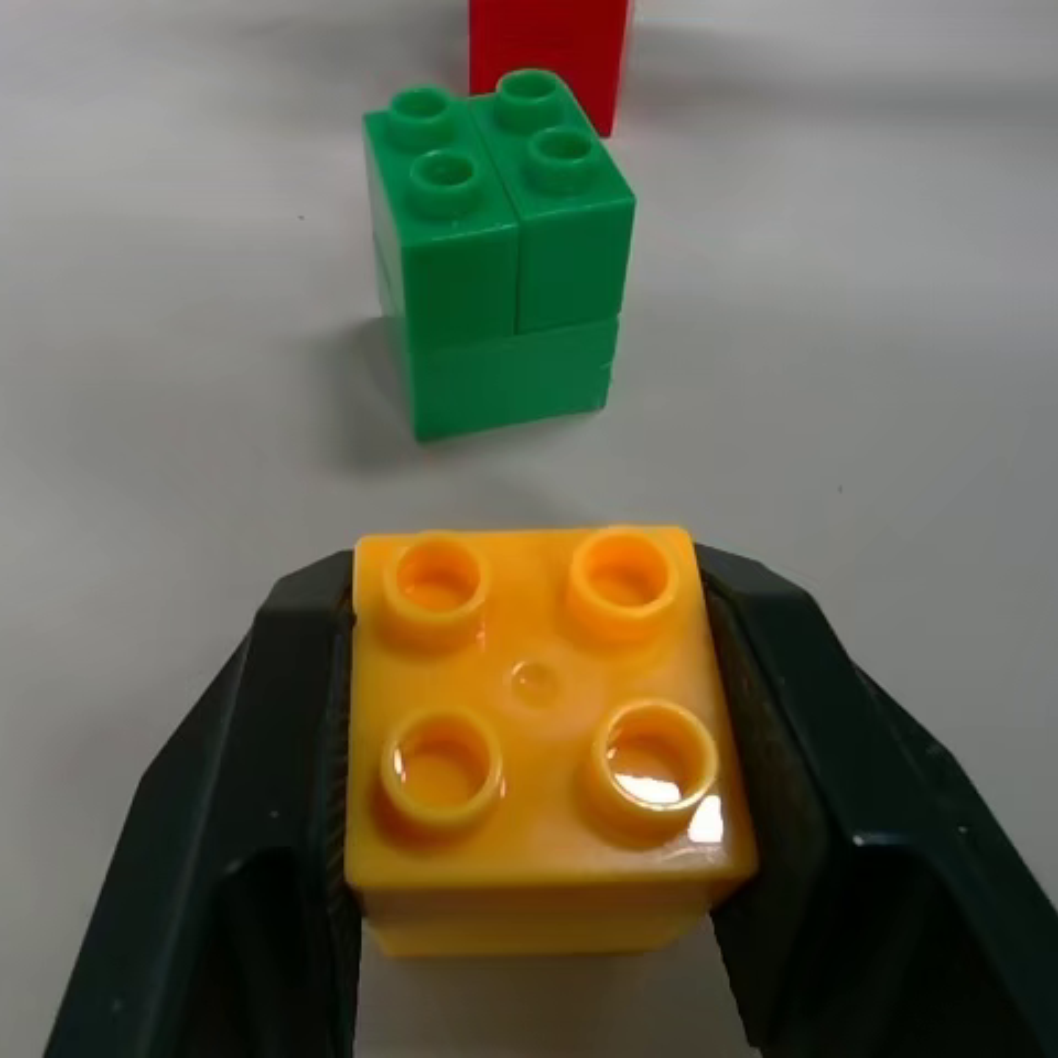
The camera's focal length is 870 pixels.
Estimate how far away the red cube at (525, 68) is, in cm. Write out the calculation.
True size: about 3.0 cm
Edge pixels: (470, 68), (622, 68)
Size in the image = 622 - 470 = 152 px
Distance = focal length * true size / size in the image = 870 * 3.0 / 152 = 17.2 cm
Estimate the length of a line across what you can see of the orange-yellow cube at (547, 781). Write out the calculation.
True size: about 3.9 cm
Edge pixels: (541, 531), (552, 954)
Size in the image = sqrt((552 - 541)^2 + (954 - 531)^2) = 423 px
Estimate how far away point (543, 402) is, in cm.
13.2
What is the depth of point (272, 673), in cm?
7.0
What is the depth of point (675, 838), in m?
0.067
